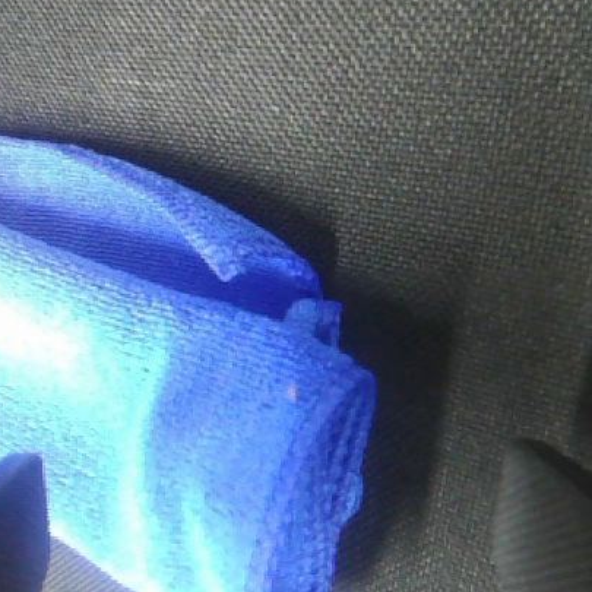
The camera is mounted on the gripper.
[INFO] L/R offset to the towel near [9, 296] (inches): left by 2.1
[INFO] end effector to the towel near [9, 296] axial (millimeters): 47
